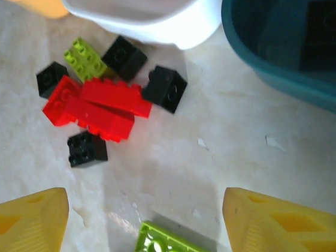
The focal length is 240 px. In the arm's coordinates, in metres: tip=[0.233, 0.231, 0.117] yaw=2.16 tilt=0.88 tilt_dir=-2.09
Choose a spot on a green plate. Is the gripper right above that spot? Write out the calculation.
Green plate: at (162, 243)
Where the gripper would land: (210, 193)
Error right in the image ≈ -0.038 m
Error up in the image ≈ -0.037 m
Image right, in the arm's axes = (cos(yaw), sin(yaw)) = (cos(2.16), sin(2.16)) = (-0.556, 0.831)
Image up, in the arm's axes = (-sin(yaw), cos(yaw)) = (-0.831, -0.556)
Move = error right · image right + error up · image up = -0.038 · (-0.556, 0.831) + (-0.037) · (-0.831, -0.556) = (0.052, -0.011) m
New position = tip + move = (0.233, 0.231) + (0.052, -0.011) = (0.285, 0.220) m
Length of the move = √(0.052² + (-0.011)²) = 0.053 m
Lined up (within 0.02 m)? 0.053 ≥ 0.02, so no
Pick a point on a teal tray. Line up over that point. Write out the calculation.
Teal tray: at (252, 36)
Where the gripper would land: (210, 193)
Error right in the image ≈ 0.047 m
Error up in the image ≈ 0.113 m
Image right, in the arm's axes = (cos(yaw), sin(yaw)) = (cos(2.16), sin(2.16)) = (-0.556, 0.831)
Image up, in the arm's axes = (-sin(yaw), cos(yaw)) = (-0.831, -0.556)
Move = error right · image right + error up · image up = 0.047 · (-0.556, 0.831) + 0.113 · (-0.831, -0.556) = (-0.120, -0.024) m
New position = tip + move = (0.233, 0.231) + (-0.120, -0.024) = (0.113, 0.207) m
Length of the move = √((-0.120)² + (-0.024)²) = 0.122 m
Lined up to begin with (within 0.02 m)? 0.122 ≥ 0.02, so no
